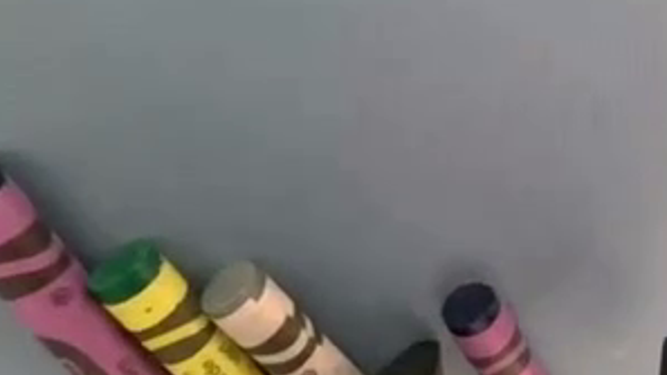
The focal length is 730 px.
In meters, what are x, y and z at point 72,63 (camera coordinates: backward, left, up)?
(-0.083, 0.026, 0.012)

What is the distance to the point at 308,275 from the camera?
97 millimetres

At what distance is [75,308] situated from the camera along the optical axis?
8.7 centimetres

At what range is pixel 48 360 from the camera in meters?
0.098

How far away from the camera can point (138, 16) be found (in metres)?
0.081

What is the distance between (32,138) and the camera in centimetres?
8.6

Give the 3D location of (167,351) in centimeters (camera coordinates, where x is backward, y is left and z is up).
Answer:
(-9.0, 1.9, -1.9)

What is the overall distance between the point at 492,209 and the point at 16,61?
0.182 feet

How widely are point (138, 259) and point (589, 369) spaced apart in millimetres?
69

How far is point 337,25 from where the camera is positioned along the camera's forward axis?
0.272 ft

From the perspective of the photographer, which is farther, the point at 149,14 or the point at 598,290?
the point at 598,290

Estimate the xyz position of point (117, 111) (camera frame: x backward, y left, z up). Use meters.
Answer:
(-0.085, 0.022, 0.008)

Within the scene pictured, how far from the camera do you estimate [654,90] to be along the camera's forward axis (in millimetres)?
89

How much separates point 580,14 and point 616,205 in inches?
1.09

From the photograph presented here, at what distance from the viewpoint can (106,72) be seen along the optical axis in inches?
3.27

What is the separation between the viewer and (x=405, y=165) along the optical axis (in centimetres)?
9.1

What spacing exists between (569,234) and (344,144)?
0.034m
